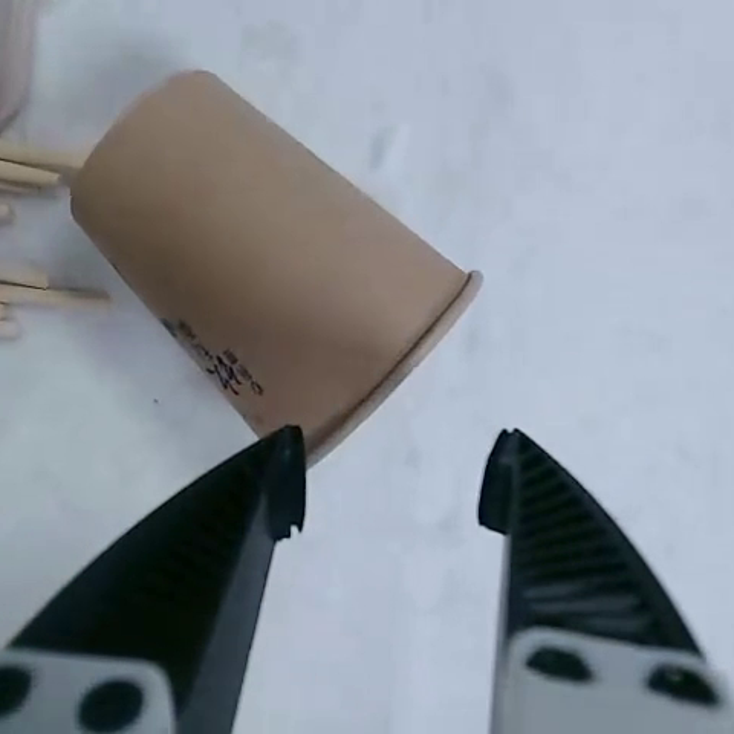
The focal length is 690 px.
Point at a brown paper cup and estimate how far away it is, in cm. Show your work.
Pixel: (297, 291)
Endpoints: (95, 148), (400, 379)
Apparent size = sqrt((400 - 95)^2 + (379 - 148)^2) = 383 px
True size: about 8.4 cm
Distance = focal length * true size / apparent size = 690 * 8.4 / 383 = 15.1 cm
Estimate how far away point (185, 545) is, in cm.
10.1
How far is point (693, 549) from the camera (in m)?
0.240
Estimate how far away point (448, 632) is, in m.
0.241
